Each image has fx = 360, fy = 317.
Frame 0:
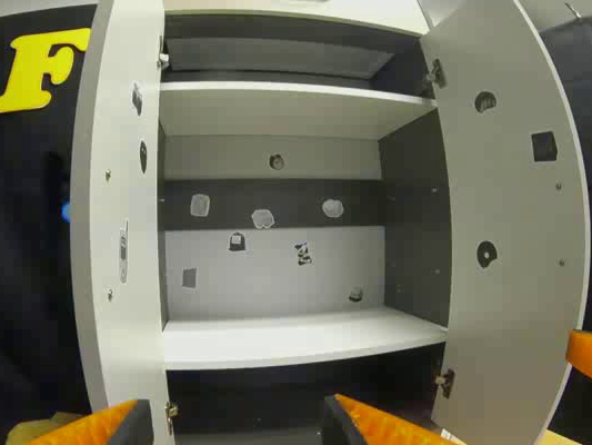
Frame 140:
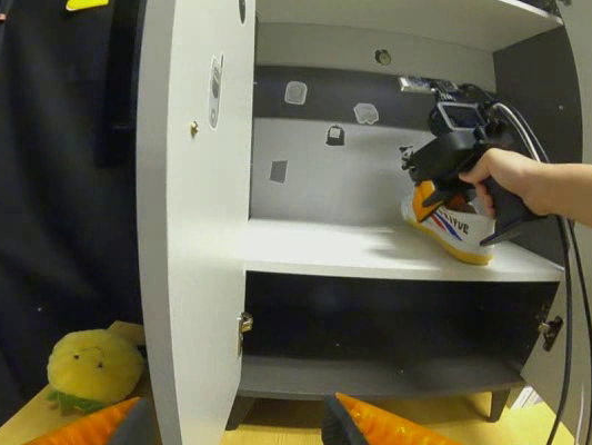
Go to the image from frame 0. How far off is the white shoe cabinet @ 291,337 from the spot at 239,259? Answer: Roughly 24.5 centimetres in a straight line.
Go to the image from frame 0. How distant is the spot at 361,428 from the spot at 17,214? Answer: I get 88.7 centimetres.
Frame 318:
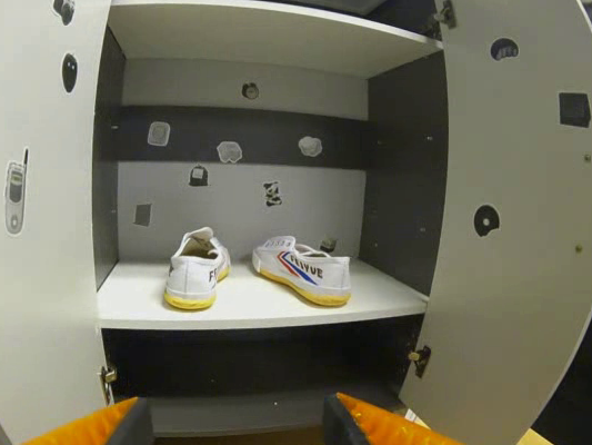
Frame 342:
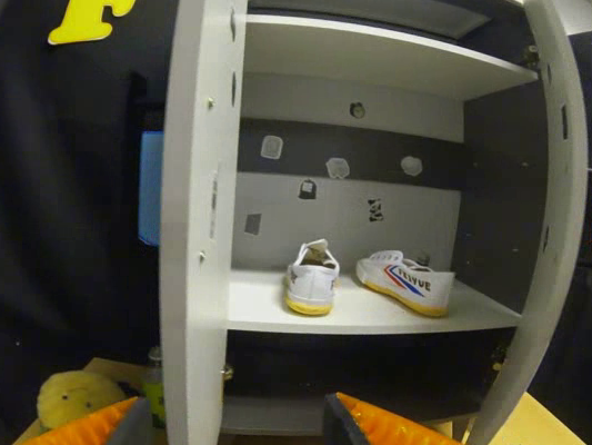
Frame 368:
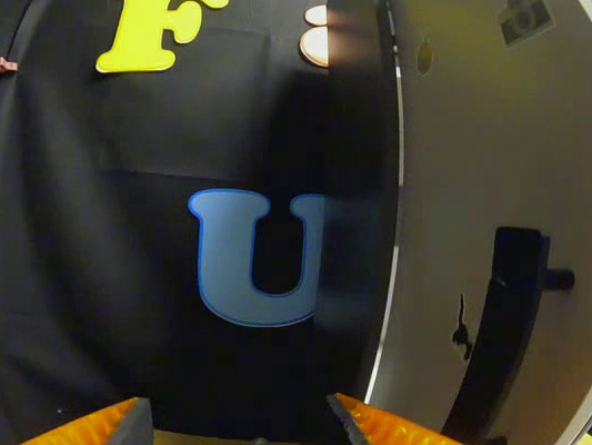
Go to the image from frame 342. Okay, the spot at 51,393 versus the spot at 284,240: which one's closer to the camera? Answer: The spot at 51,393, by the look of it.
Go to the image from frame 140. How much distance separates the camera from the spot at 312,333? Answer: Looks like 56.9 centimetres.
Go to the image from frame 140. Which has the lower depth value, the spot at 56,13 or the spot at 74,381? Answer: Closer: the spot at 74,381
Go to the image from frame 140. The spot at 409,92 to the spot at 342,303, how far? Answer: Around 48.5 centimetres.
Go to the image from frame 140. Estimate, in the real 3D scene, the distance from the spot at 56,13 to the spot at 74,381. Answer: About 95.3 centimetres, straight-line.
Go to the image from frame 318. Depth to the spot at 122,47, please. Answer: I'd estimate 49.0 centimetres.
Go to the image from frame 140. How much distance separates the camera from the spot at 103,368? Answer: 44.4 centimetres, roughly.
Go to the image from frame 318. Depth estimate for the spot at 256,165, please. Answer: I'd say 66.5 centimetres.
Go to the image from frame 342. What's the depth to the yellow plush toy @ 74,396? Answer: It's 42.4 centimetres away.
